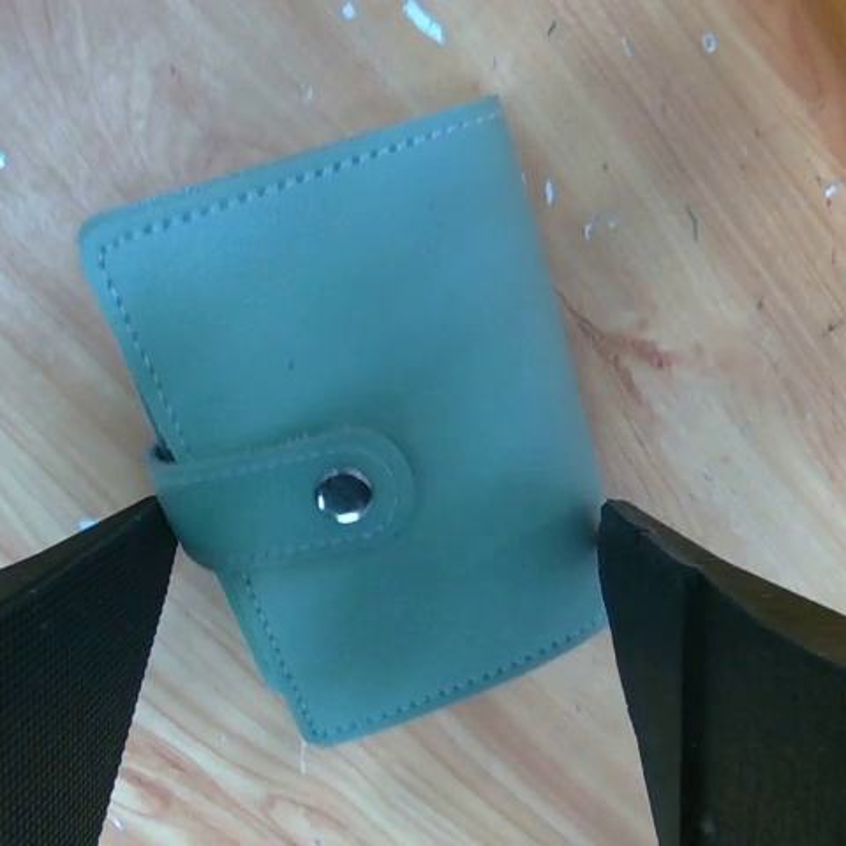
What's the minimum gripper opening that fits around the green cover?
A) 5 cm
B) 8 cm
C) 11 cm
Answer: B
